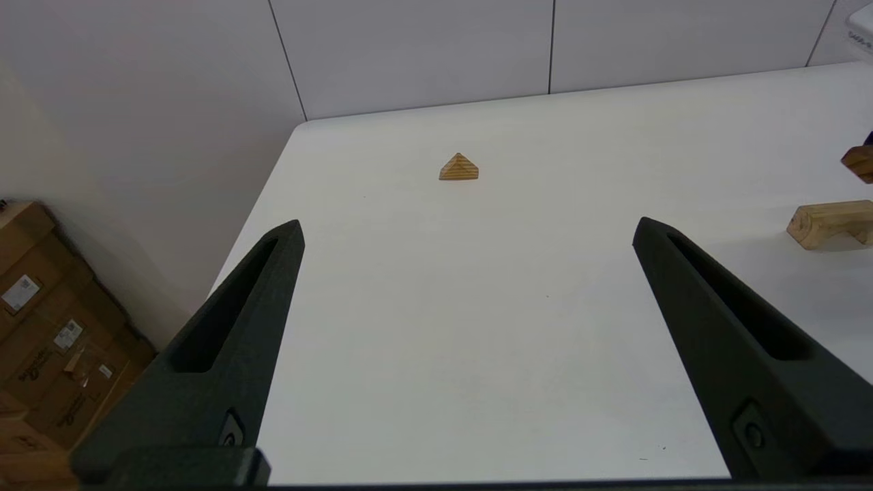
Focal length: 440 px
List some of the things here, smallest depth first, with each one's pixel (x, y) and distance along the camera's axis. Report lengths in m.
- wooden triangular block: [458, 167], 0.541 m
- brown cardboard box: [23, 225], 0.860 m
- brown cardboard box: [31, 279], 0.876 m
- brown cardboard box: [50, 343], 0.924 m
- brown cardboard box: [67, 410], 0.972 m

